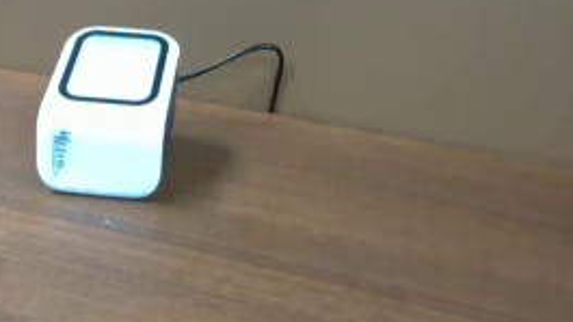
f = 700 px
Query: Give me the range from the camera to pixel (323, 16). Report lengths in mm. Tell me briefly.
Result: About 603 millimetres from the camera.
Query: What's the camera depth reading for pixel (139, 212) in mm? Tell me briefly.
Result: I'd say 476 millimetres.
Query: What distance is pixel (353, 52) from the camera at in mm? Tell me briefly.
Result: Depth: 613 millimetres.
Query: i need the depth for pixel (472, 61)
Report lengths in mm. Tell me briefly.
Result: That's 597 millimetres.
